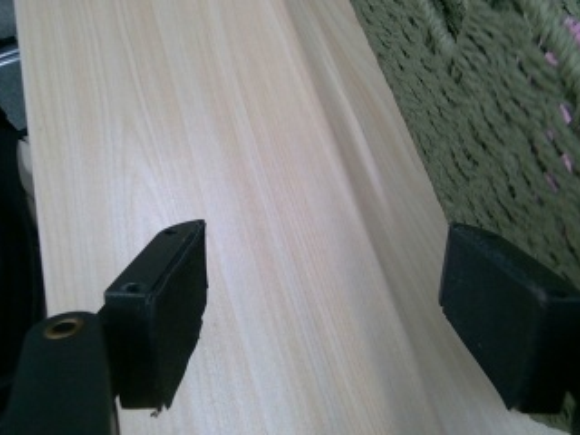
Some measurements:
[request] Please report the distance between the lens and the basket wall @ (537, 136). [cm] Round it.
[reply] 12 cm
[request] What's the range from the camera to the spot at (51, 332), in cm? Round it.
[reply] 7 cm
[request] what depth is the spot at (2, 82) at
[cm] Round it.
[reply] 122 cm
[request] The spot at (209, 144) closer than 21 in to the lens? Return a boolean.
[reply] true
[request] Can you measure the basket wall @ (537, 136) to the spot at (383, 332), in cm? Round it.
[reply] 12 cm
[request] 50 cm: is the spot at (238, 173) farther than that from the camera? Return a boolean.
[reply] false
